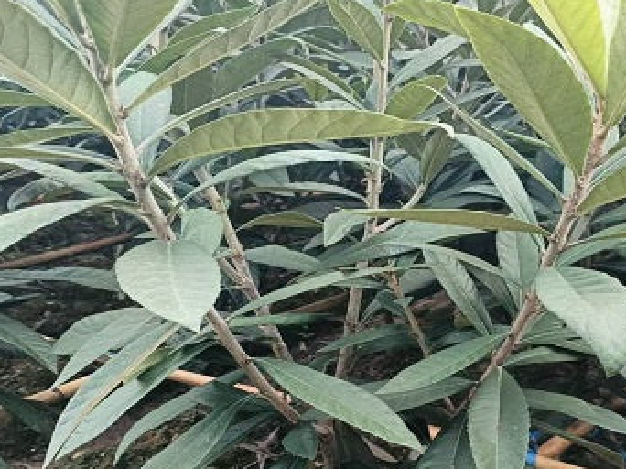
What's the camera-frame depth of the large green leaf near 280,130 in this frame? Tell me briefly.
Somewhere near 0.765 m.
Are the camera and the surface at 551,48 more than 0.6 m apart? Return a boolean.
True
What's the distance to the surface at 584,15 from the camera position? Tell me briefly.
0.720 m or so.
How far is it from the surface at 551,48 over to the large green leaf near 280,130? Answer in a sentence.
It comes to 0.180 m.
